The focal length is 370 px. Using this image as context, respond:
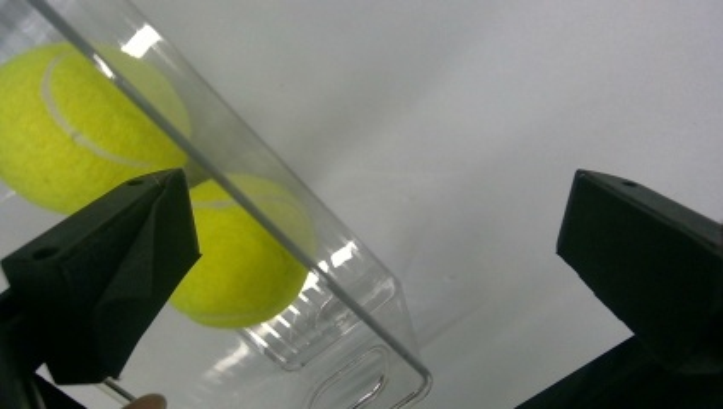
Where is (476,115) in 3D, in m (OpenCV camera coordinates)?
(0.058, -0.045, 0.186)

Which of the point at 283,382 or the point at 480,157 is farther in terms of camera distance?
the point at 283,382

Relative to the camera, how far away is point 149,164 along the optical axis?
131 mm

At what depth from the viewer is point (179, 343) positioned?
223 mm

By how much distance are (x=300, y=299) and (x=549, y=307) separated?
15.0cm

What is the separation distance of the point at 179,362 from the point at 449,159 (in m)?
0.202

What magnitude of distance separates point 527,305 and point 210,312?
0.178 metres

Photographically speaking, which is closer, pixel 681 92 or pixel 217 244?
pixel 217 244

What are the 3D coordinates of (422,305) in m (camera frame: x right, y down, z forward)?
(0.036, 0.060, 0.220)

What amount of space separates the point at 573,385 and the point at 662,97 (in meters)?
0.185

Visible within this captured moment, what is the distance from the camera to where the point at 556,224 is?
0.676 ft

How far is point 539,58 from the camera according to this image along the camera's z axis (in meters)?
0.178

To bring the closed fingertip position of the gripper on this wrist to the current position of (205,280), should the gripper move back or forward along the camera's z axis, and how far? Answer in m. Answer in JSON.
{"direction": "forward", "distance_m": 0.034}

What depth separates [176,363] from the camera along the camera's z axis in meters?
0.228

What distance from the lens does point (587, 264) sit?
0.085 meters

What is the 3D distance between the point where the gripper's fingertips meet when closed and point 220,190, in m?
0.066

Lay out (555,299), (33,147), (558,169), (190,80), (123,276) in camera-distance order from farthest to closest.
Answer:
(555,299), (558,169), (190,80), (33,147), (123,276)

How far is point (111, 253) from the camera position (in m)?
0.060

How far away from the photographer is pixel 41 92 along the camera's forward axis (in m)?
0.121

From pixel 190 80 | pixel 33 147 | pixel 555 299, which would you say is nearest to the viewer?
pixel 33 147

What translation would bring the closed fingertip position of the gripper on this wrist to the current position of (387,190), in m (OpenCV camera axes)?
(0.009, -0.003, 0.089)

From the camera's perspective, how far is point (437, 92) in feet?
0.597

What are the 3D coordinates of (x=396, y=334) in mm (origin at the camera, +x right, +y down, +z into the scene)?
(21, 79, 226)

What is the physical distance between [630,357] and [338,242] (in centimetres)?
20.5

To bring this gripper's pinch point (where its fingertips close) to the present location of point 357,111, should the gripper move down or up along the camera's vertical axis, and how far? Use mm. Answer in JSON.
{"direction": "up", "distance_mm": 42}

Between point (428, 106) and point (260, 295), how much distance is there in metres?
0.118

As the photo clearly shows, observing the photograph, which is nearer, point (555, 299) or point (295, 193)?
point (295, 193)
